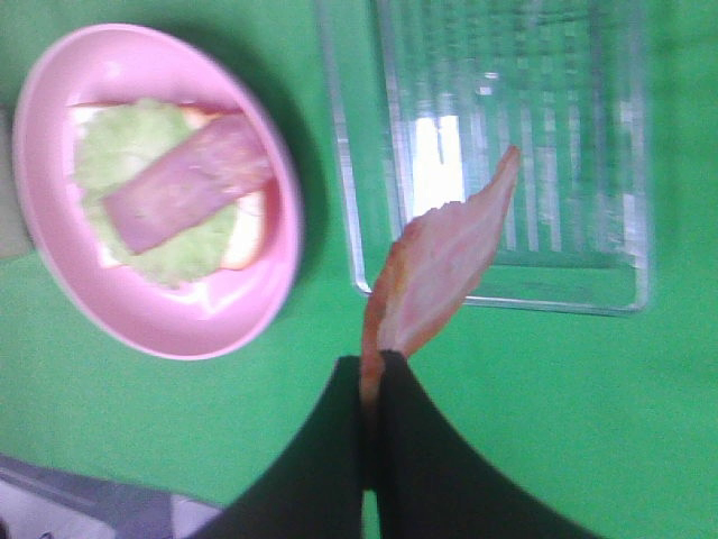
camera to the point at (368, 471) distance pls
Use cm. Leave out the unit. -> 10.8
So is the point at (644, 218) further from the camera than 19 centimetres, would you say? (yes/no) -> Yes
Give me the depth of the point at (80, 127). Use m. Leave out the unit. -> 0.345
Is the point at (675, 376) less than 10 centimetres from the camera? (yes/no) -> No
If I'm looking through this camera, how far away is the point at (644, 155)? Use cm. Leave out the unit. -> 26.1
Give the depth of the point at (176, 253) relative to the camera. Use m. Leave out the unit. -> 0.346
